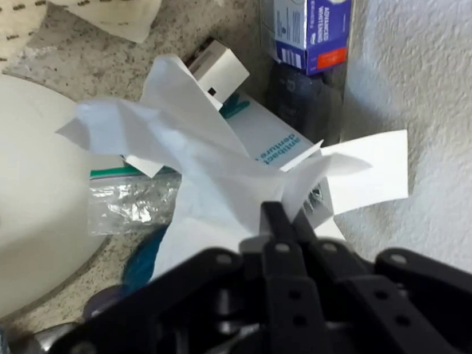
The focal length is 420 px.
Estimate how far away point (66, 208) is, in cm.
61.0
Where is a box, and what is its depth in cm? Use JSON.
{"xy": [305, 0], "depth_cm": 36.5}
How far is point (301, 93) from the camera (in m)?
0.477
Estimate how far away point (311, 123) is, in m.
0.487
